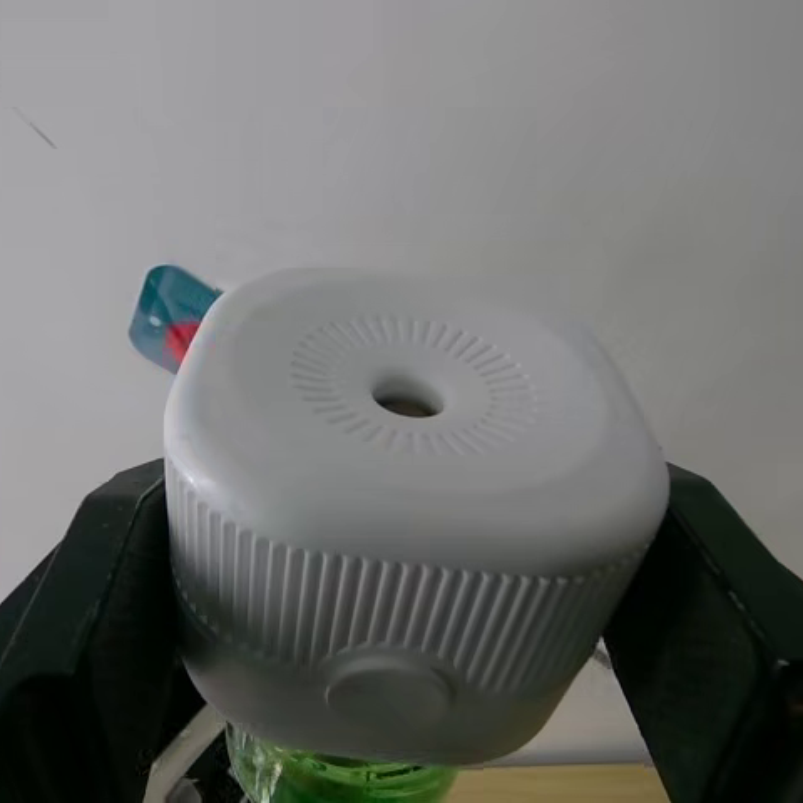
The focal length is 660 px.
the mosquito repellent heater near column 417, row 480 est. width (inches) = 2.0
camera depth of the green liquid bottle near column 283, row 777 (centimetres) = 9.7
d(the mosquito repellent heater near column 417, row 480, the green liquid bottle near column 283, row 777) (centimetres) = 6.2
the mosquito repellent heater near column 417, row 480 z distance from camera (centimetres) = 6.4
